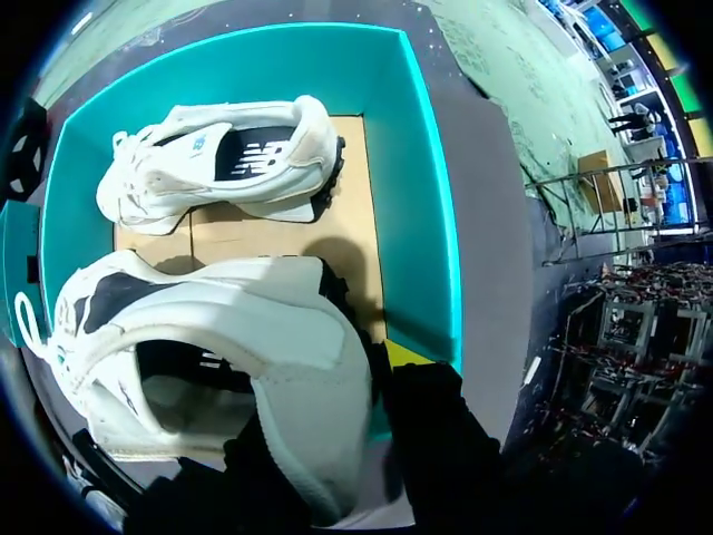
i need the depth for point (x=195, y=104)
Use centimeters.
16 cm
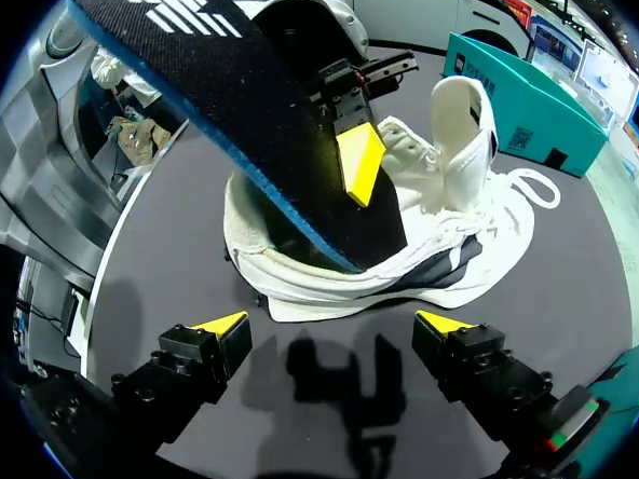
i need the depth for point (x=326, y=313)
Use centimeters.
18 cm
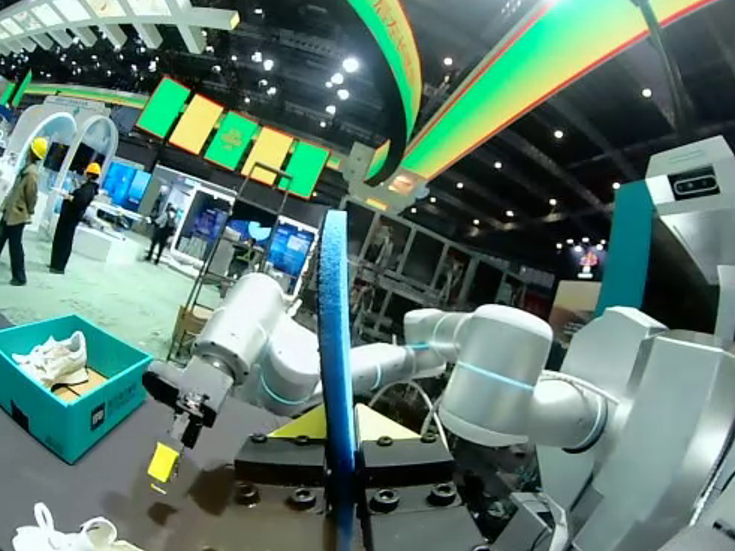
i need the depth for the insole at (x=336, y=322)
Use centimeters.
9 cm
